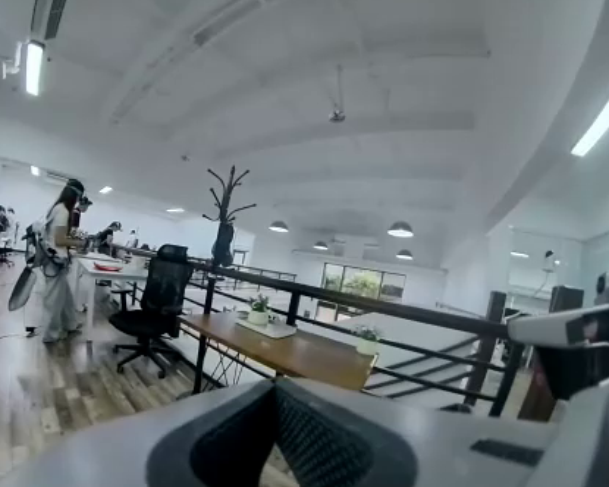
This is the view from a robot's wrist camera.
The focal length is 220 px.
Q1. quick check: the worktop at (294, 352) or the point at (96, 354) closer to cam? Tell me briefly.
A1. Looks like the worktop at (294, 352).

Q2. Say how much deeper the point at (300, 291) sits than the potted flower at (259, 310). Answer in a sentence.
A2. That's about 0.26m.

Q3. What's the length of the vector from the potted flower at (259, 310) to the worktop at (294, 352)? Tell me briefly.
A3. Looks like 0.41m.

Q4. Quick one: depth of the point at (107, 295)? Tell me briefly.
A4. 3.00m from the camera.

Q5. Depth-wise, the point at (391, 307) or the point at (169, 367): which comes first? Answer in a sentence.
A5. That would be the point at (391, 307).

Q6. If I'm looking through this camera, how far away is the point at (170, 254)? Answer in a sentence.
A6. That's 1.94m.

Q7. How much distance separates the camera from the point at (175, 257)? Answer in a sentence.
A7. It's 1.94m away.

